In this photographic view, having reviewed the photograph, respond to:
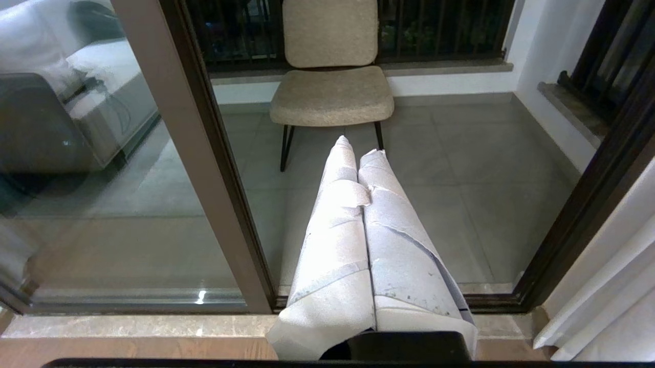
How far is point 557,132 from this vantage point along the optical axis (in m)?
1.813

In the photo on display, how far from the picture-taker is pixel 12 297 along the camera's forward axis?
1.222 meters

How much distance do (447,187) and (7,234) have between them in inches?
69.41

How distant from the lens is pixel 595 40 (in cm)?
157.9

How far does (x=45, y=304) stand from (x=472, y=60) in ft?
8.384

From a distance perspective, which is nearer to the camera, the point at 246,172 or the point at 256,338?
the point at 256,338

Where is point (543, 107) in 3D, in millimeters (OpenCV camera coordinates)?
(1259, -509, 1926)

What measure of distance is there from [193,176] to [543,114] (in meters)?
1.994

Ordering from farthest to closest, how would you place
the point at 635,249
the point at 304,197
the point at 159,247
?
the point at 304,197
the point at 159,247
the point at 635,249

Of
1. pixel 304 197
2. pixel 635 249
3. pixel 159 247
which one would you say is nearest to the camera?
pixel 635 249

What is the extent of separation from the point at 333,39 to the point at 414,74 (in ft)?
2.008

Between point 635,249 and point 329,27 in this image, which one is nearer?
point 635,249

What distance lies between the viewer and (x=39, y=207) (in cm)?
92.3

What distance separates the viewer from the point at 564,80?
177.8 cm

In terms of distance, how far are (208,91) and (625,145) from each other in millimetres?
861

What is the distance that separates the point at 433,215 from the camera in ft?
5.237

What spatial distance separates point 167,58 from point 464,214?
142.1 centimetres

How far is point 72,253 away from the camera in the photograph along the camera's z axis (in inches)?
41.92

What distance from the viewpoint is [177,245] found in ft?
3.346

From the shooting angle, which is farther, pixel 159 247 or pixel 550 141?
pixel 550 141

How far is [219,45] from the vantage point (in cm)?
218.5

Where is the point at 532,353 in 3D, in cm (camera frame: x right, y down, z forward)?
(65.6, 51.9, 105.8)

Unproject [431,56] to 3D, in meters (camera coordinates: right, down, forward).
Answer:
(0.663, -0.894, 2.142)
